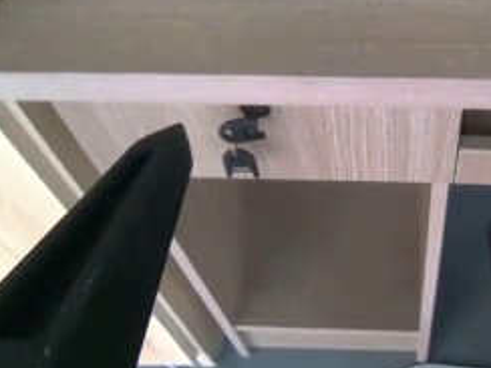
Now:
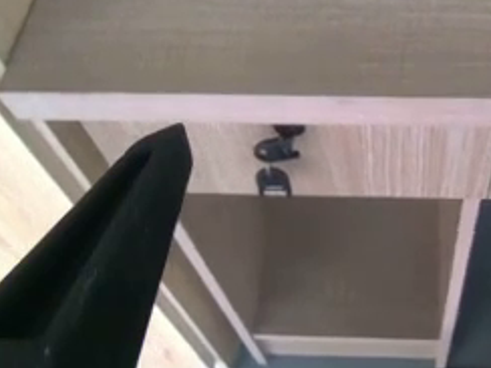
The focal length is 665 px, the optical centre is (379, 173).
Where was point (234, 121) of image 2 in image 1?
[200, 102]
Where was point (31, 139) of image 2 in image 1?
[2, 120]
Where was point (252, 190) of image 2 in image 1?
[220, 172]
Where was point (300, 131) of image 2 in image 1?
[266, 112]
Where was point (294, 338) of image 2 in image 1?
[276, 330]
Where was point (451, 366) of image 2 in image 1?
[433, 359]
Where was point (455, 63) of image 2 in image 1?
[414, 45]
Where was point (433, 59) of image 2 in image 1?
[393, 41]
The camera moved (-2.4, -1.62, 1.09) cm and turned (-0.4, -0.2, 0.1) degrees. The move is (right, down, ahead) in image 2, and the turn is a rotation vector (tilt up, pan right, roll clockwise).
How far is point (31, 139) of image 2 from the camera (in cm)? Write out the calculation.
Same point in image 1: (2, 120)
Lens distortion: small
Corrected for the turn = (2, 120) rotated by (0.4, 0.2, -0.1) degrees = (5, 116)
Disparity in x = 5 - 31 = -26 px
Pixels from centre = 5 - 379 = -374 px
Depth = (focal length * move right - pixels from centre * move ahead) / disparity = (665 * (-2.4) - (-374) * 1.09) / (-26) = (-1596 - (-407.66)) / (-26) = -1188.34 / (-26) = 45.7 cm
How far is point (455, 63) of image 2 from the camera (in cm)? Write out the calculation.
Same point in image 1: (414, 45)
Lens distortion: small
Corrected for the turn = (414, 45) rotated by (0.4, 0.2, -0.1) degrees = (416, 40)
Disparity in x = 416 - 455 = -39 px
Pixels from centre = 416 - 379 = 37 px
Depth = (focal length * move right - pixels from centre * move ahead) / disparity = (665 * (-2.4) - 37 * 1.09) / (-39) = (-1596 - 40.33) / (-39) = -1636.33 / (-39) = 42.0 cm
